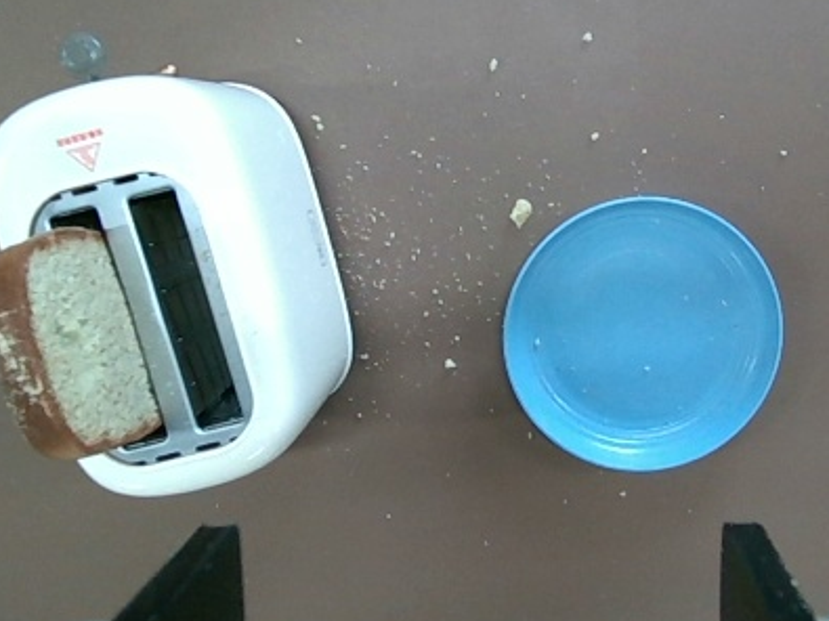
- required vertical end effector shift to the toaster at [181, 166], wrist frame: 7.4 centimetres up
- TCP lateral offset to the toaster: 16.9 centimetres to the left
- fingertip-to-blue plate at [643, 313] lateral offset: 8.7 centimetres to the right
- the toaster observed depth: 41.0 centimetres
- fingertip plane to the blue plate: 42.2 centimetres
